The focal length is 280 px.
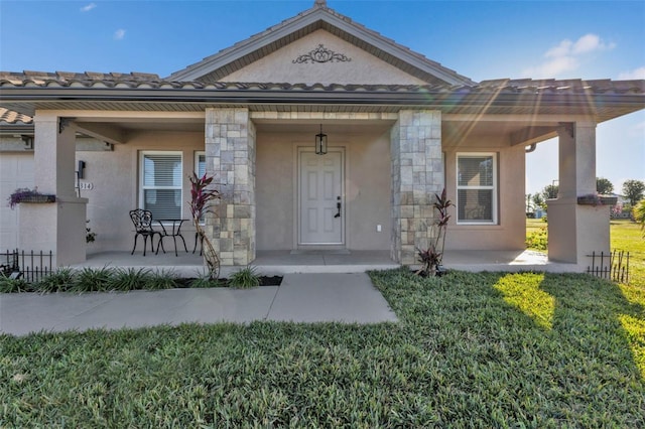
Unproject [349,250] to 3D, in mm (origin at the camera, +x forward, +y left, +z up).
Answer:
(6812, -649, -870)

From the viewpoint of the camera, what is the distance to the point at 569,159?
16.9ft

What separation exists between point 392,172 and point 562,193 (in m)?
3.25

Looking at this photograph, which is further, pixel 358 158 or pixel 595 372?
pixel 358 158

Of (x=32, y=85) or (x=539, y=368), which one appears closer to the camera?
(x=539, y=368)

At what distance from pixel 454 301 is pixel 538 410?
1757 mm

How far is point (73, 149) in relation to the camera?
5191mm

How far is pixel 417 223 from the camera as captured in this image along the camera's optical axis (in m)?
5.04

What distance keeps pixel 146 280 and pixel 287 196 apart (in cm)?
347

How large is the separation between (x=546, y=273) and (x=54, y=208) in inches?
340

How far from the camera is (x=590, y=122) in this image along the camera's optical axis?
5.02m

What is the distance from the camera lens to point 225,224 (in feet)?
16.2

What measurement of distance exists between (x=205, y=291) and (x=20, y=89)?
4063 millimetres

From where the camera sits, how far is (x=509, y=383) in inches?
79.5

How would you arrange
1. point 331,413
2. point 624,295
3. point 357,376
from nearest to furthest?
point 331,413 → point 357,376 → point 624,295

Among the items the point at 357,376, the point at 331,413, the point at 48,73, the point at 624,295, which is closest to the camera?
the point at 331,413

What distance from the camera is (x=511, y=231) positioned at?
7.20 metres

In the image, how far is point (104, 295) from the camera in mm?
4090

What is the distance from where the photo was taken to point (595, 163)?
5.04 metres

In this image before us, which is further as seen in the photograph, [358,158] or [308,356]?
[358,158]

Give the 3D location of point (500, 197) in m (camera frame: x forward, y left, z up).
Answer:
(7.18, -4.56, 0.43)

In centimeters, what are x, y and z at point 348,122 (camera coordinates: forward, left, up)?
(524, -48, 172)

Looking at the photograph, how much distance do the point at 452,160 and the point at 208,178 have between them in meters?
5.89
